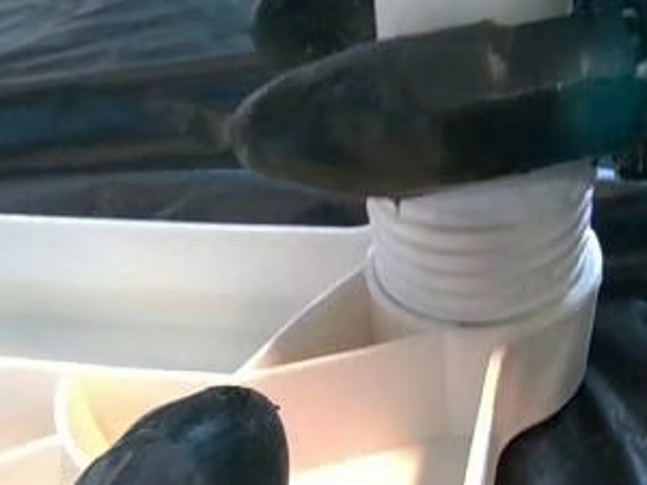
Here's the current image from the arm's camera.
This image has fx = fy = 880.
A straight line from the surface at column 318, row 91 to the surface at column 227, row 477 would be 8.2 centimeters long.
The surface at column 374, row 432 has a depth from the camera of 20.1 centimeters.
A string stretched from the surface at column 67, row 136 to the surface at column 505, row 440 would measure 21.5 centimeters.
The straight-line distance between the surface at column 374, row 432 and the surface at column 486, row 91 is 9.2 centimeters.
